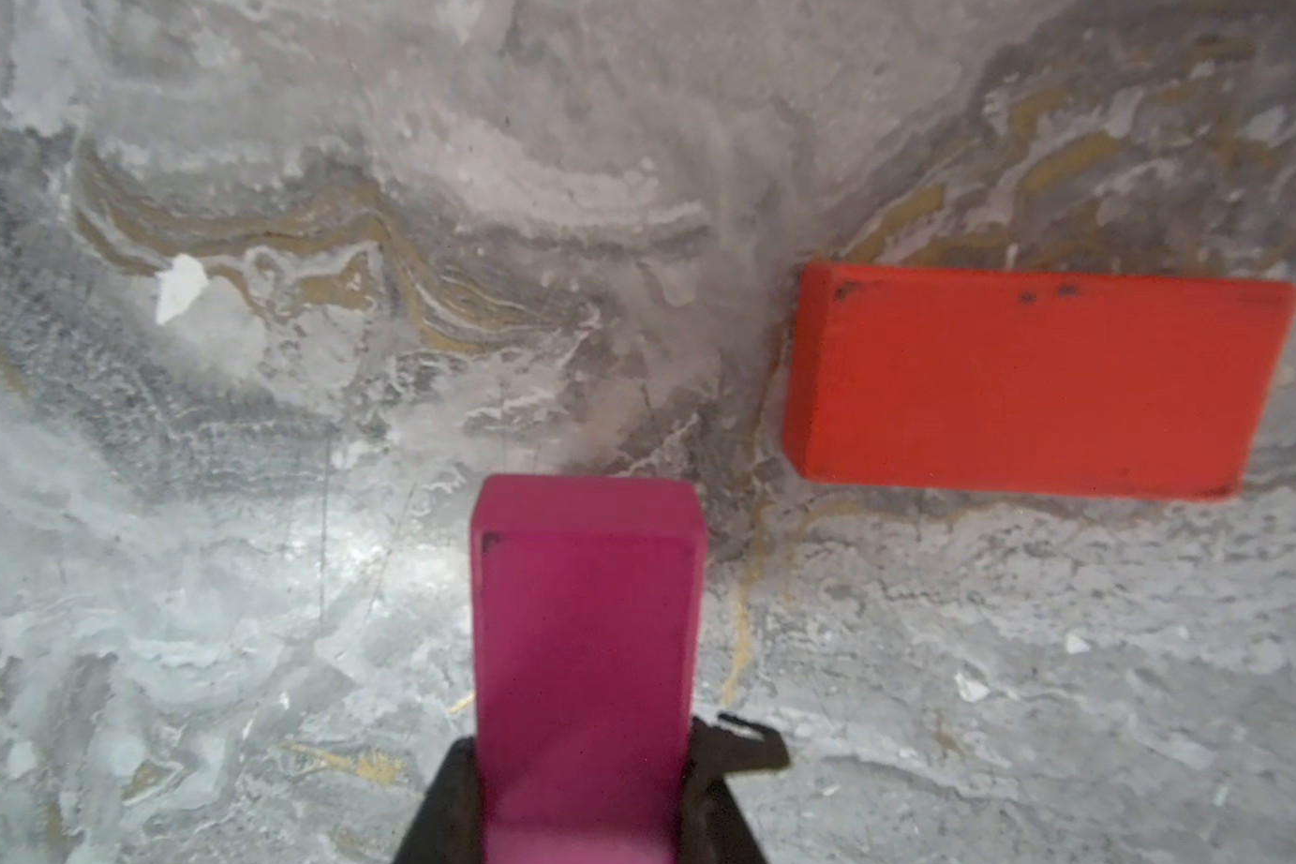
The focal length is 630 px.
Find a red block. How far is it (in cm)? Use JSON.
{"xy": [1069, 384], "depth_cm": 8.6}
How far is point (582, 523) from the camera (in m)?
0.074
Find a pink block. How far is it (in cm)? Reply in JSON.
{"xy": [588, 552], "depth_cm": 7.3}
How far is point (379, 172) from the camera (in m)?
0.098
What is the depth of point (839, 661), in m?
0.118
